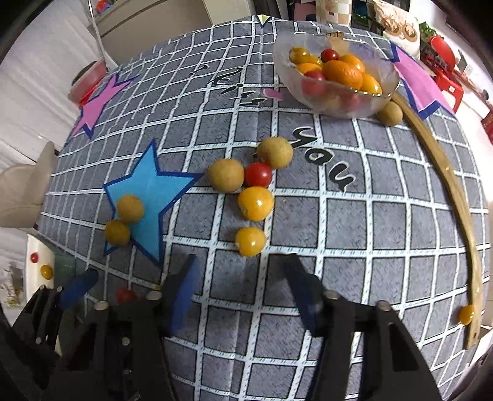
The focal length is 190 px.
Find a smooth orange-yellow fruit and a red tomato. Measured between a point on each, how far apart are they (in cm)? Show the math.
Smooth orange-yellow fruit: at (255, 201), depth ≈ 12.1 cm
Red tomato: at (257, 173), depth ≈ 12.9 cm
Offset across the image ≈ 2.0 cm
Depth offset = 12.9 − 12.1 = 0.8 cm
Distance = √(offset across the image² + depth offset²) = √(2.0² + 0.8²) = 2.2 cm
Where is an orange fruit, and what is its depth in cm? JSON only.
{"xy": [339, 71], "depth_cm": 10.6}
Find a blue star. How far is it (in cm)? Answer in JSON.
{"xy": [158, 188], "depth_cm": 16.3}
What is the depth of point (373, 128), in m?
0.136
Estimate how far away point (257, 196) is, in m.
0.122
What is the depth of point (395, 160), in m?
0.123
